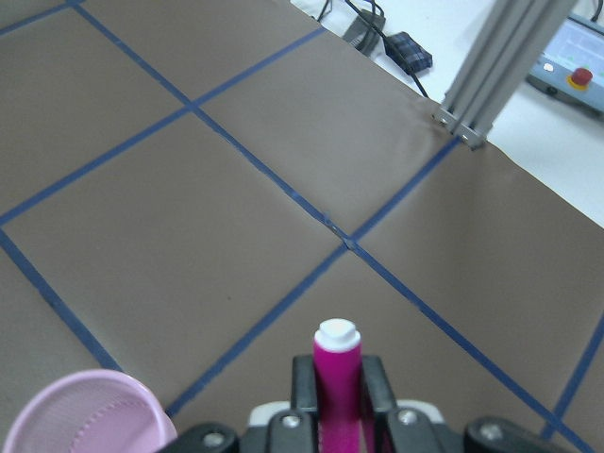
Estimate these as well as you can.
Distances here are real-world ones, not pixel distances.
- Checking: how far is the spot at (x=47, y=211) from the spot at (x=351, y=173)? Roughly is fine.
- 32 cm
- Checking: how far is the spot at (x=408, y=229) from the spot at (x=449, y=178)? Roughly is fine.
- 9 cm
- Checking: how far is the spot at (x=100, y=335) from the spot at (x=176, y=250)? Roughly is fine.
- 10 cm
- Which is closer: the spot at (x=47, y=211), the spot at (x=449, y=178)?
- The spot at (x=47, y=211)
